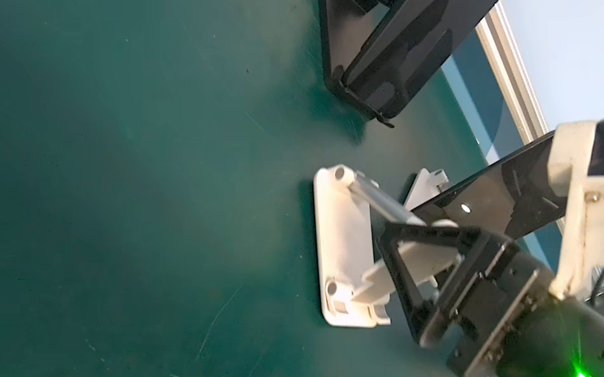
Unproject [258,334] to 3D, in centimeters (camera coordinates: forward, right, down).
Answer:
(24.9, -2.6, 8.2)

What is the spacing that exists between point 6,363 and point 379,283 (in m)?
0.202

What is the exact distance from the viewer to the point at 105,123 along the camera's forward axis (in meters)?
0.232

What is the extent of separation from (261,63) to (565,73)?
429mm

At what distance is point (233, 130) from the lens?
0.945ft

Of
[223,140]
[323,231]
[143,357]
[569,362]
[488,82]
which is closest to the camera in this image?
[569,362]

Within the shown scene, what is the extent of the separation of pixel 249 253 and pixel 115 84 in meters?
0.104

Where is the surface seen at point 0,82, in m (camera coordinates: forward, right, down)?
(0.208, -0.122, -0.037)

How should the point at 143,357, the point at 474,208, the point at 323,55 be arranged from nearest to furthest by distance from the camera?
the point at 143,357
the point at 474,208
the point at 323,55

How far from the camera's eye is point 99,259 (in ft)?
0.675

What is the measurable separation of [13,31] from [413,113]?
35.9 centimetres

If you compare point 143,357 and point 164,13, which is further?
point 164,13

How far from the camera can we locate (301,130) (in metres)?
0.336

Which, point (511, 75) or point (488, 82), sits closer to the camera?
point (511, 75)

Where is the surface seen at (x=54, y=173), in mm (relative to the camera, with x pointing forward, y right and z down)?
(208, -106, -3)

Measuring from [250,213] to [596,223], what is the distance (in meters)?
0.199

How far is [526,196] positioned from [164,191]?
27.0 centimetres

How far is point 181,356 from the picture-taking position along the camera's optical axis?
0.213 m

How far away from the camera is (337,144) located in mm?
363

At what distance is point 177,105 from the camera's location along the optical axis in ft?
0.873

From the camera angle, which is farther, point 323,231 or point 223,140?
point 323,231

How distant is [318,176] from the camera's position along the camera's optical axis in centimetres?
31.5

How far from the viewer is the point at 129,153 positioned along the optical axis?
0.771 ft
